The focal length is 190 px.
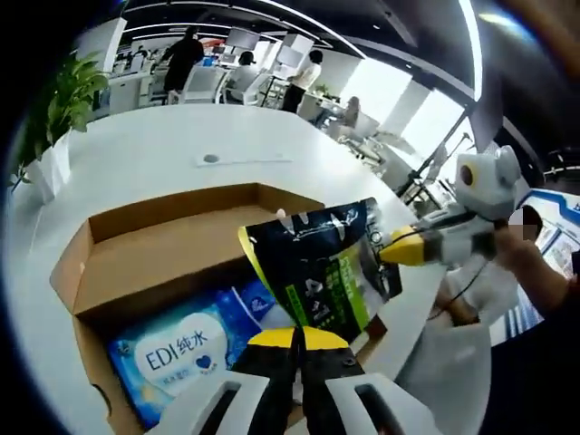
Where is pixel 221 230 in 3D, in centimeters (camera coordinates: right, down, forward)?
(-10.0, -0.9, 23.2)

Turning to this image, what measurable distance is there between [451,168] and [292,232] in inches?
161.65

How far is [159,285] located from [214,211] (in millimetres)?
186

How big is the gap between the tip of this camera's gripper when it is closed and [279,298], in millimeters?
14

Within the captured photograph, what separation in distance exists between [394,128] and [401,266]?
4221 millimetres

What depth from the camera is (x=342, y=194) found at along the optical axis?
0.542m

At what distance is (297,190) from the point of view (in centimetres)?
46.2

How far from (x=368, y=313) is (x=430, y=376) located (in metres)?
0.241

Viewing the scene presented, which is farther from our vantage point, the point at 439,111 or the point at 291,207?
the point at 439,111

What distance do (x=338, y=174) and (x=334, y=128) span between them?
264.4cm

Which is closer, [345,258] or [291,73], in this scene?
[345,258]

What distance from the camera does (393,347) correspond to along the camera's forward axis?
27.9 centimetres

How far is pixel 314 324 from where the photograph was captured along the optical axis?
137 mm

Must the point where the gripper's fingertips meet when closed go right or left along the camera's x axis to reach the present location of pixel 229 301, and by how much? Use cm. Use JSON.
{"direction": "left", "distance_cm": 7.1}

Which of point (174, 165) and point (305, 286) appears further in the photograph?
point (174, 165)

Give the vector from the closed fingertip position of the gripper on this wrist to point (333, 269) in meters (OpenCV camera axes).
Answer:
(0.030, -0.024, 0.030)

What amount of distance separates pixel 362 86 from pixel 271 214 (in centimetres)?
500.1

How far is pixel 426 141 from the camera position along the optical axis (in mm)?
2961

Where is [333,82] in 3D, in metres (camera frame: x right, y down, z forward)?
(0.868, -4.054, 3.738)

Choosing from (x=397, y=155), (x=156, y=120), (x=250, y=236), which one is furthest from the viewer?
(x=397, y=155)

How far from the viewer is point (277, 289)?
12.6cm

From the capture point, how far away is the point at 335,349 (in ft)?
0.263

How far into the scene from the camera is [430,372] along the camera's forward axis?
22.0cm

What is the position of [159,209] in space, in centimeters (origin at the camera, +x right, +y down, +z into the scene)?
(-20.8, -4.1, 22.6)

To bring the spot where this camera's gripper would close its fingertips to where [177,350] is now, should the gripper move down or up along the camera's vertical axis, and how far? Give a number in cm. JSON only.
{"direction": "down", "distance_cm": 6.2}

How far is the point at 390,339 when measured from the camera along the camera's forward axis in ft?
0.946

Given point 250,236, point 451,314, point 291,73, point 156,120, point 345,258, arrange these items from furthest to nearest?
point 291,73, point 451,314, point 156,120, point 345,258, point 250,236
